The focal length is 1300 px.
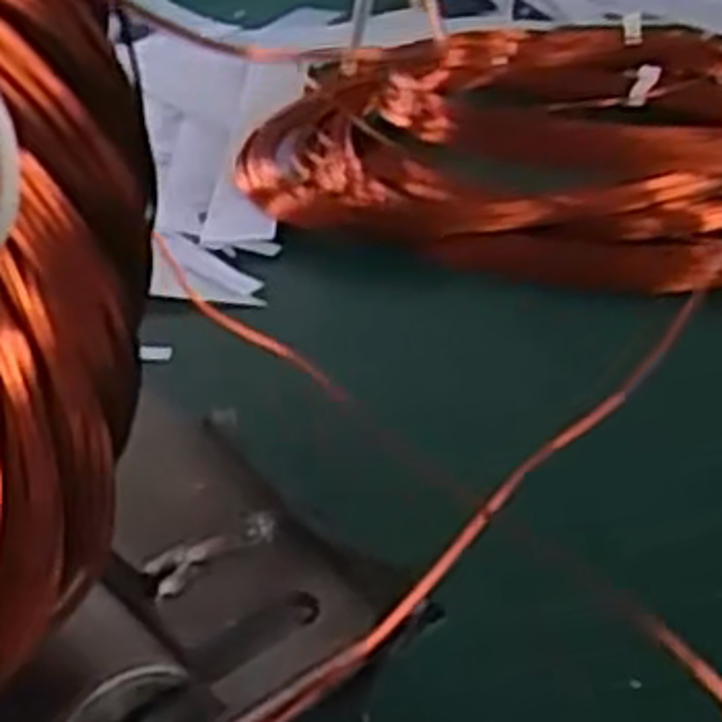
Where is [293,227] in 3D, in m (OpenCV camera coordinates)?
(-0.019, -0.037, 0.358)

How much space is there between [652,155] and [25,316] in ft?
0.843

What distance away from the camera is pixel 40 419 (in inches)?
5.08

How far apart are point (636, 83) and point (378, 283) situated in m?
0.122

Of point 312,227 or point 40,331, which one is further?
point 312,227

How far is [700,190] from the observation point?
1.122 feet

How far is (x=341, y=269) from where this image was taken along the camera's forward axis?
346 millimetres

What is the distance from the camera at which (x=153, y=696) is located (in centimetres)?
15.5

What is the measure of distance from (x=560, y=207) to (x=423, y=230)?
0.036 meters

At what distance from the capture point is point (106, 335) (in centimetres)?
13.2

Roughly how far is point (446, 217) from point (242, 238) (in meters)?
0.056

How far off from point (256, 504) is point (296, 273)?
0.142 m

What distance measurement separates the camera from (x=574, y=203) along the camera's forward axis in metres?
0.339

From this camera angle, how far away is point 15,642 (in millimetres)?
135

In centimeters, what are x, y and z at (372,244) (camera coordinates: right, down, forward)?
(0.3, -3.1, 34.8)

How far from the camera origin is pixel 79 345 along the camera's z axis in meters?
0.129

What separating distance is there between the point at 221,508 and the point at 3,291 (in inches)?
3.81

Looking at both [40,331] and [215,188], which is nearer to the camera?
[40,331]

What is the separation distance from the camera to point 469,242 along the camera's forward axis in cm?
34.0

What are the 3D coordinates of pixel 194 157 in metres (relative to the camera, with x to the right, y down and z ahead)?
(-0.051, -0.062, 0.399)
